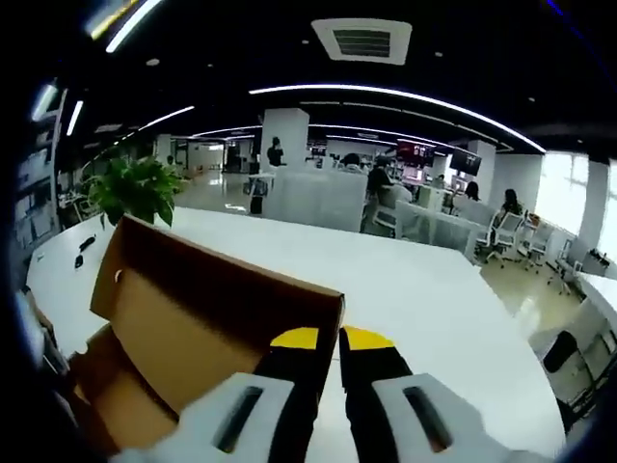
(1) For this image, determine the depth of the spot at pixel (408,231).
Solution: 0.950 m
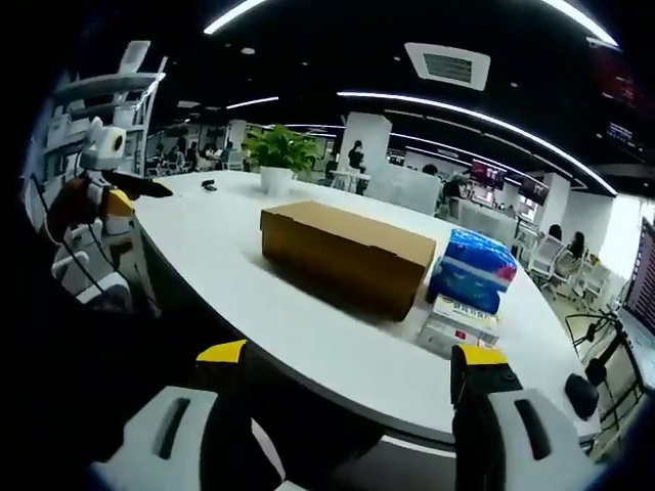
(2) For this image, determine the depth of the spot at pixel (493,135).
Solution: 3.466 m
